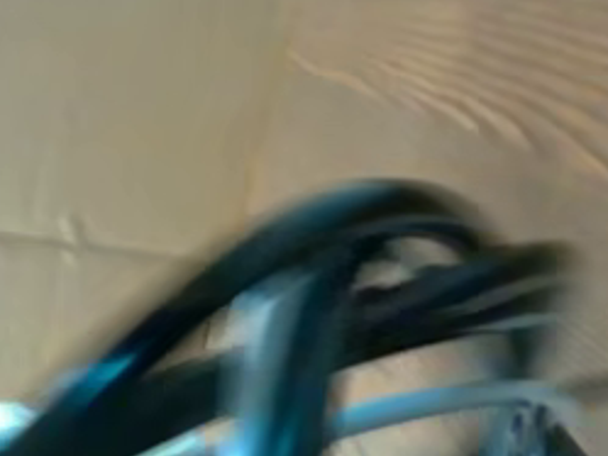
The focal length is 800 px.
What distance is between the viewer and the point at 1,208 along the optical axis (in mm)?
880

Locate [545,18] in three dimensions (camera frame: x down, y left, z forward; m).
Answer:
(-0.123, -0.142, 0.448)

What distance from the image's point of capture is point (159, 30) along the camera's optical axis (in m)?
0.868

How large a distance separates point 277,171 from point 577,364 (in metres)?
0.515

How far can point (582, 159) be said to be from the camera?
15.74 inches

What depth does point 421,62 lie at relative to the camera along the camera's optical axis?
587 mm

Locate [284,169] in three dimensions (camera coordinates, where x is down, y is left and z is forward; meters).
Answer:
(-0.062, 0.018, 0.837)

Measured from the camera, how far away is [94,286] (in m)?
0.936

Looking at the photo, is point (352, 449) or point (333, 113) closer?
point (352, 449)

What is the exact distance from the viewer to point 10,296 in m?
0.912

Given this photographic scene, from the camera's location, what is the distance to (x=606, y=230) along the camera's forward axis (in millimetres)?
375

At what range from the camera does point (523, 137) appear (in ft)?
1.482

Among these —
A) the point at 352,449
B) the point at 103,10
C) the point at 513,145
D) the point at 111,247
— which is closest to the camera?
the point at 513,145

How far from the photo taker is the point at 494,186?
47.2cm

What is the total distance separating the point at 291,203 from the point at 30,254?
0.309m

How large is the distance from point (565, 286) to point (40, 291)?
0.673m

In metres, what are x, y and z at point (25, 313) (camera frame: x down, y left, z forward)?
(0.094, 0.305, 0.922)

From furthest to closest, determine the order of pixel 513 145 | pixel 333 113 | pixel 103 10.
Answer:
pixel 103 10 → pixel 333 113 → pixel 513 145

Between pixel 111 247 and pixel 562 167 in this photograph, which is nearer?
pixel 562 167

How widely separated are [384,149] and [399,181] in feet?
0.146

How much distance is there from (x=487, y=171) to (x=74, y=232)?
0.565 metres

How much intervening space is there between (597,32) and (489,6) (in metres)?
0.118
